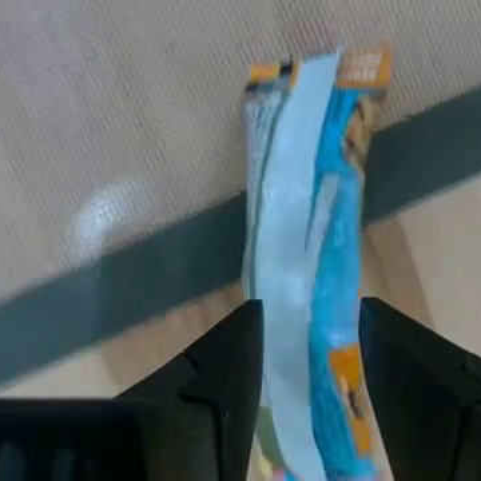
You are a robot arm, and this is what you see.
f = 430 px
(1) What translation, sideways and vertical only, points the jaws at the blue granola bar at pixel (311, 254)? A rough figure will do.
Solution: I'd say 0cm to the left and 1cm up.
